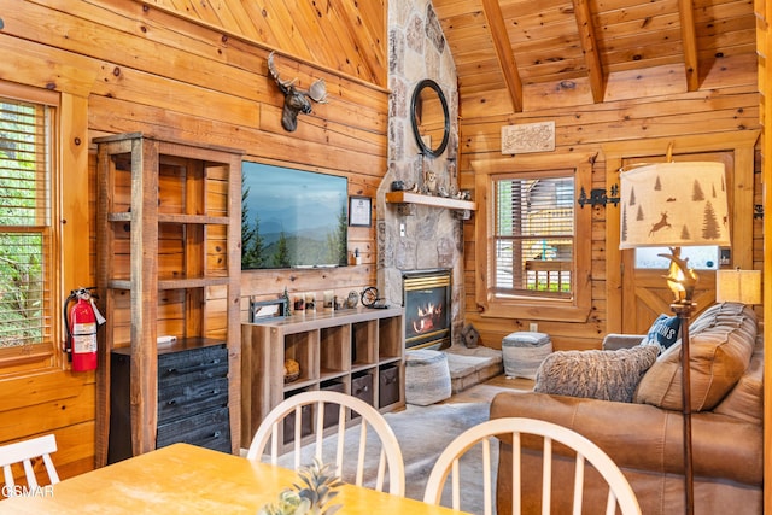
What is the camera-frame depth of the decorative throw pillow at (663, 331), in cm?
373.9
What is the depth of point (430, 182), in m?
5.93
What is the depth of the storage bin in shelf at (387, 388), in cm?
478.9
